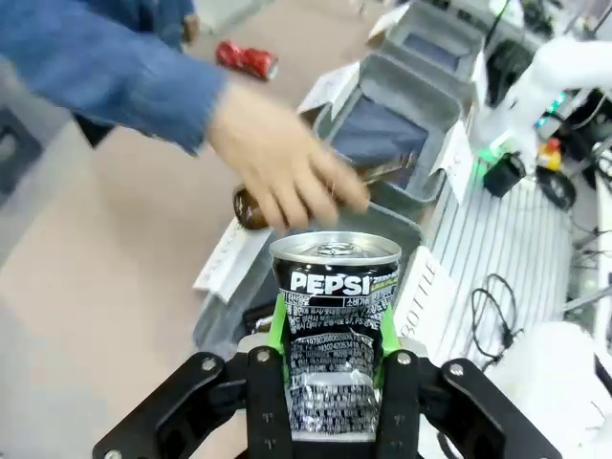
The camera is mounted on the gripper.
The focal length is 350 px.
From the spot at (167, 332) to the dark can at pixel (337, 288) it is 41.9 centimeters.
From the spot at (371, 122) to the spot at (189, 13) it is 49.2 centimeters.
From the spot at (262, 172) to the spot at (296, 336) it is 19.6 centimeters.
From the spot at (220, 136) to the spot at (200, 174) it is 29.5 centimeters.
In the comparison between the dark can at pixel (337, 288) and the spot at (220, 136), the closer to the camera is the dark can at pixel (337, 288).
Checking the spot at (296, 336) against the spot at (200, 174), the farther from the camera turns out to be the spot at (200, 174).
Of the spot at (371, 122) and the spot at (262, 172), the one sitting further away is the spot at (371, 122).
The estimated depth of the spot at (167, 332) from the camera is 46.2 centimeters.
